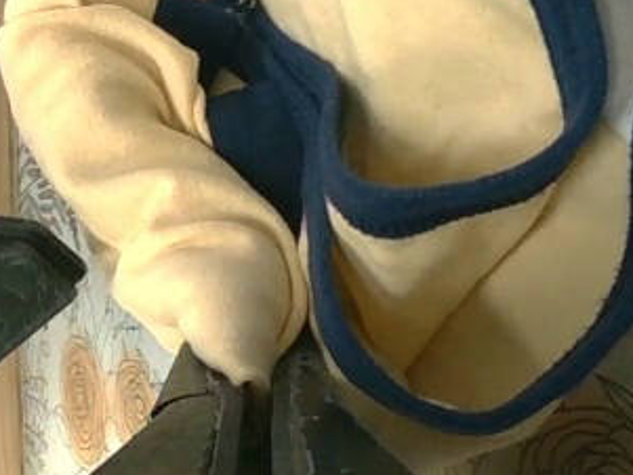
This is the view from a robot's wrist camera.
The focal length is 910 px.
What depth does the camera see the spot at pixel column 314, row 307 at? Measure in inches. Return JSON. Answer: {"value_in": 4.8}
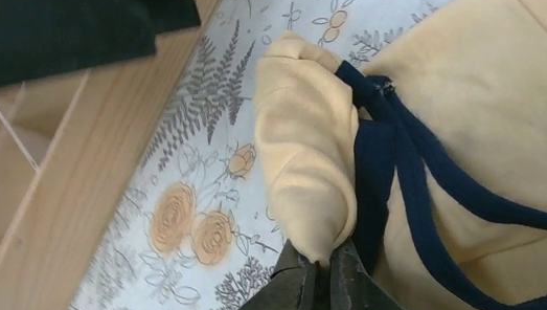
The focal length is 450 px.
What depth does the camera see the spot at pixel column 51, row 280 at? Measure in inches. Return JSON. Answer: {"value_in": 11.2}
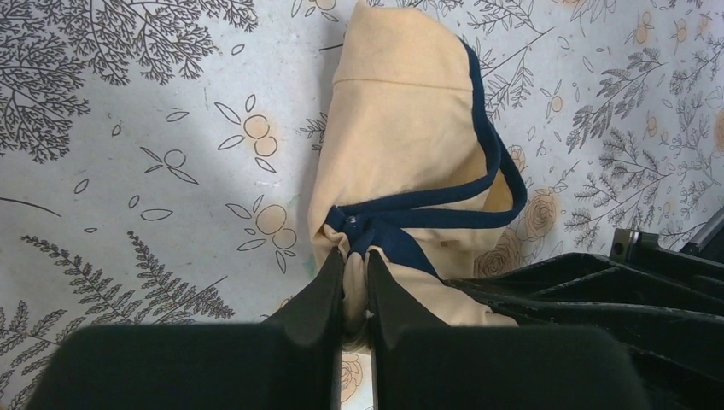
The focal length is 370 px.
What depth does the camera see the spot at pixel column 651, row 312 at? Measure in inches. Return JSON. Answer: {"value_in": 5.0}
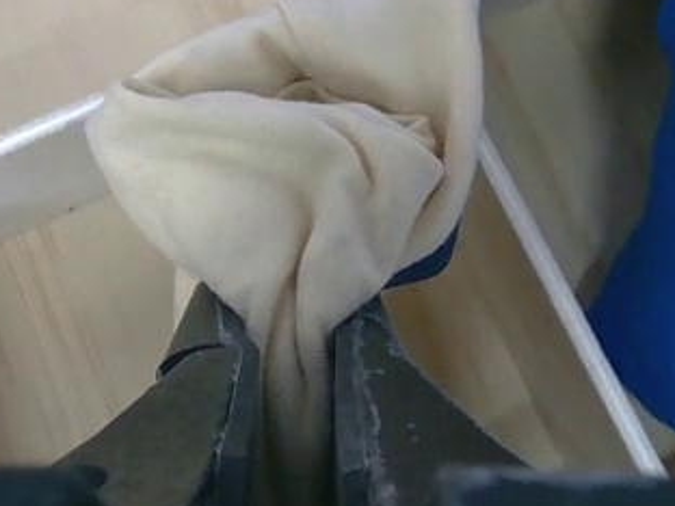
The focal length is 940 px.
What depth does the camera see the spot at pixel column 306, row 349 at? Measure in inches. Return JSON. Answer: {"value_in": 4.4}
